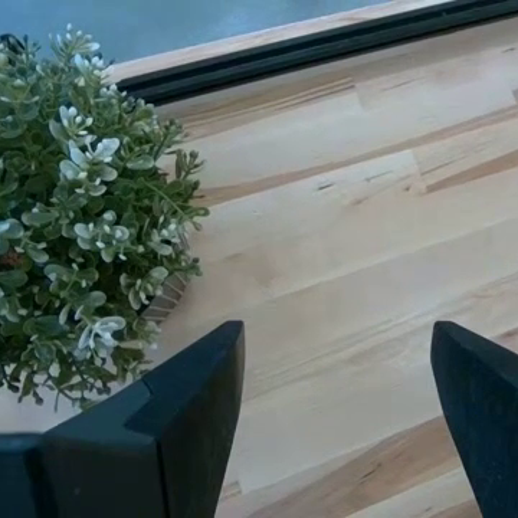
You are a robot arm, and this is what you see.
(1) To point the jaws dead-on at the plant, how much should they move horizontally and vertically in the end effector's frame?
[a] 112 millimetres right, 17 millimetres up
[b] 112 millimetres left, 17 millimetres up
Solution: b
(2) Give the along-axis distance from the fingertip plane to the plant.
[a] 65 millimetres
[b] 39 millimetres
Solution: a
